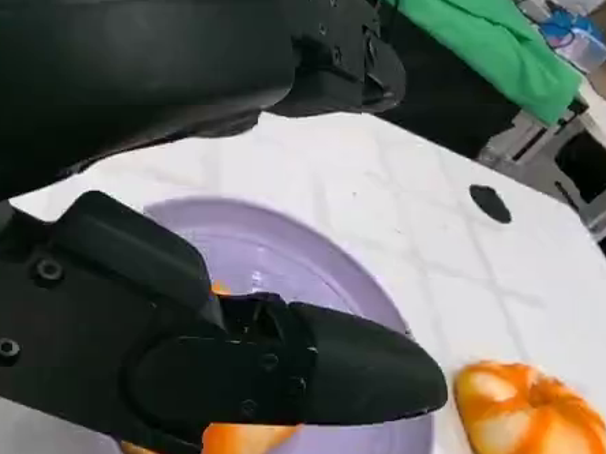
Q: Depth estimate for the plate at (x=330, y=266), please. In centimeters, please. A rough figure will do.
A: 35
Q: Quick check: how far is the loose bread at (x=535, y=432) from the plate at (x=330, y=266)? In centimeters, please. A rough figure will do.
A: 16
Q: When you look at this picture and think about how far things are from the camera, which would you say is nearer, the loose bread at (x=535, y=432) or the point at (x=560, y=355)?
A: loose bread at (x=535, y=432)
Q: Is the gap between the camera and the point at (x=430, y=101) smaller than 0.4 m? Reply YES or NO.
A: NO.
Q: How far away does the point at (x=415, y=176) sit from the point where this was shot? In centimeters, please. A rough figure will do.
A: 55
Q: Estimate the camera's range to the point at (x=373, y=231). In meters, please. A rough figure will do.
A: 0.45
